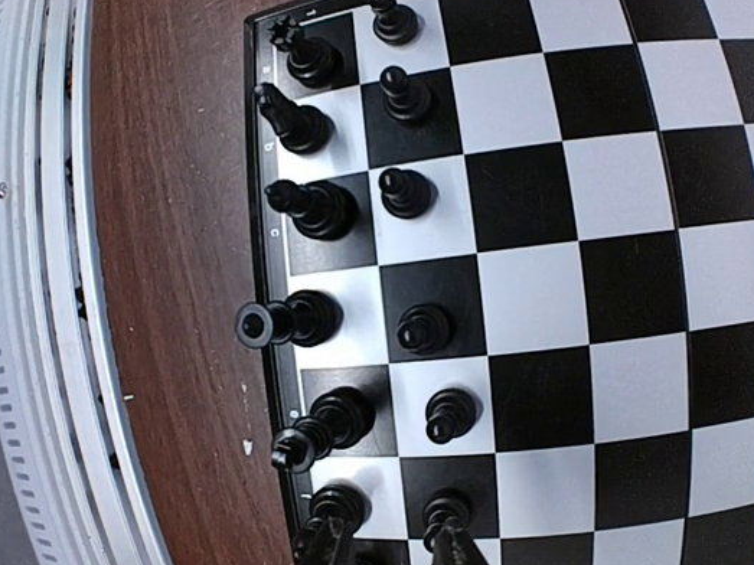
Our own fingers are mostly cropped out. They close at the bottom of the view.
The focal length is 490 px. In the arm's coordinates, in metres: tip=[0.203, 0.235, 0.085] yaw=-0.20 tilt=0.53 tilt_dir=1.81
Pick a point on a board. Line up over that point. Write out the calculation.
Board: pixel (594, 224)
Where the gripper would land: (437, 458)
Error right in the picture: about 0.051 m
Error up in the picture: about 0.072 m
Picture right, in the arm's axes = (cos(yaw), sin(yaw)) = (cos(-0.20), sin(-0.20)) = (0.980, -0.199)
Picture up, in the arm's axes = (-sin(yaw), cos(yaw)) = (0.199, 0.980)
Move = error right * picture right + error up * picture up = 0.051 * (0.980, -0.199) + 0.072 * (0.199, 0.980) = (0.064, 0.060) m
Target = tip + move = (0.203, 0.235) + (0.064, 0.060) = (0.267, 0.295) m
Length of the move = sqrt(0.064^2 + 0.060^2) = 0.088 m
Lined up to begin with (within 0.02 m)? 0.088 >= 0.02, so no
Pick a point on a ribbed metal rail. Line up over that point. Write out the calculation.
Ribbed metal rail: pixel (32, 296)
Where the gripper would land: (437, 458)
Error right in the picture: about -0.225 m
Error up in the picture: about 0.056 m
Picture right, in the arm's axes = (cos(yaw), sin(yaw)) = (cos(-0.20), sin(-0.20)) = (0.980, -0.199)
Picture up, in the arm's axes = (-sin(yaw), cos(yaw)) = (0.199, 0.980)
Move = error right * picture right + error up * picture up = -0.225 * (0.980, -0.199) + 0.056 * (0.199, 0.980) = (-0.209, 0.100) m
Target = tip + move = (0.203, 0.235) + (-0.209, 0.100) = (-0.006, 0.335) m
Length of the move = sqrt((-0.209)^2 + 0.100^2) = 0.232 m
Lined up to begin with (within 0.02 m)? 0.232 >= 0.02, so no
